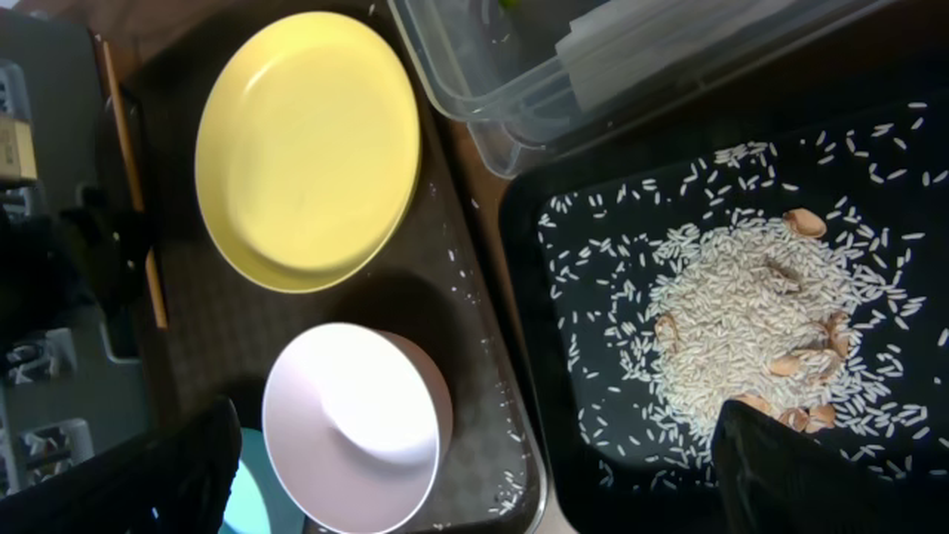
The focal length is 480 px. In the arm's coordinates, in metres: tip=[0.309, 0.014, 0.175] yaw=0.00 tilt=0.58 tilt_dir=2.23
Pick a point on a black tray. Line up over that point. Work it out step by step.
Black tray: pixel (604, 509)
Spot straight below the gripper: (596, 337)
Offset right in the picture ≈ 0.006 m
Offset up in the picture ≈ -0.091 m
Picture right, in the arm's axes = (cos(yaw), sin(yaw)) = (cos(0.00), sin(0.00)) = (1.000, 0.000)
Picture up, in the arm's axes = (-sin(yaw), cos(yaw)) = (0.000, 1.000)
Move = offset right · picture right + offset up · picture up = 0.006 · (1.000, 0.000) + (-0.091) · (0.000, 1.000) = (0.006, -0.091) m
New position = tip + move = (0.309, 0.014) + (0.006, -0.091) = (0.315, -0.077) m
Distance to move = √(0.006² + (-0.091)²) = 0.091 m
Lined up already (within 0.02 m)? 0.091 ≥ 0.02, so no
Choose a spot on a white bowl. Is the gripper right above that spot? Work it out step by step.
White bowl: pixel (358, 401)
Spot straight below the gripper: (596, 337)
Offset right in the picture ≈ -0.150 m
Offset up in the picture ≈ -0.050 m
Picture right, in the arm's axes = (cos(yaw), sin(yaw)) = (cos(0.00), sin(0.00)) = (1.000, 0.000)
Picture up, in the arm's axes = (-sin(yaw), cos(yaw)) = (0.000, 1.000)
Move = offset right · picture right + offset up · picture up = -0.150 · (1.000, 0.000) + (-0.050) · (0.000, 1.000) = (-0.150, -0.050) m
New position = tip + move = (0.309, 0.014) + (-0.150, -0.050) = (0.159, -0.036) m
Distance to move = √((-0.150)² + (-0.050)²) = 0.158 m
Lined up (within 0.02 m)? 0.158 ≥ 0.02, so no
